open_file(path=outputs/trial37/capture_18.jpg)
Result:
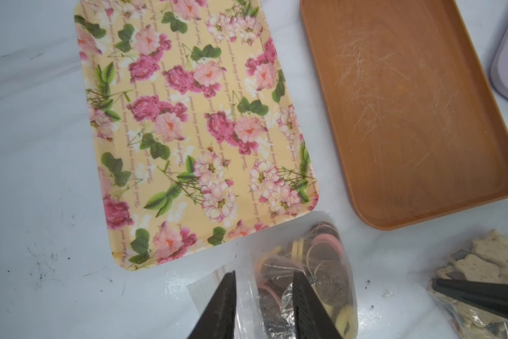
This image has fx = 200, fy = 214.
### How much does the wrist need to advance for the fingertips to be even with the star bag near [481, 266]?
2.8 inches.

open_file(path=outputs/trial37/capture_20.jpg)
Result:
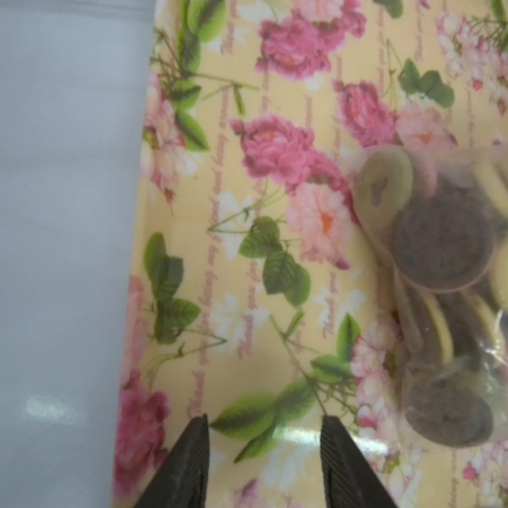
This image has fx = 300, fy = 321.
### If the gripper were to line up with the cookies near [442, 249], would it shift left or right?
Right.

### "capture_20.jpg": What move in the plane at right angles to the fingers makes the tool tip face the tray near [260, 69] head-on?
Left by 0.1 inches / up by 3.9 inches.

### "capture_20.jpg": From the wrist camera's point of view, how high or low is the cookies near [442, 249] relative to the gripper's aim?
Up by 1.9 inches.

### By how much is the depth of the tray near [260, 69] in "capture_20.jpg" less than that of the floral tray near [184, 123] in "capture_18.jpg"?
3.7 inches.

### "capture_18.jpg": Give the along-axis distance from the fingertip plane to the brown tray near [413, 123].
7.2 inches.

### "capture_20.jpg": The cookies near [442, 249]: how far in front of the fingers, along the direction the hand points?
1.1 inches.

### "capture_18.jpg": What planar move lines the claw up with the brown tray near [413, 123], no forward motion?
Right by 7.3 inches / up by 1.1 inches.

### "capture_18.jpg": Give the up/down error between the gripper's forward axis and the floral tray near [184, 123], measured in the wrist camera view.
Up by 1.3 inches.

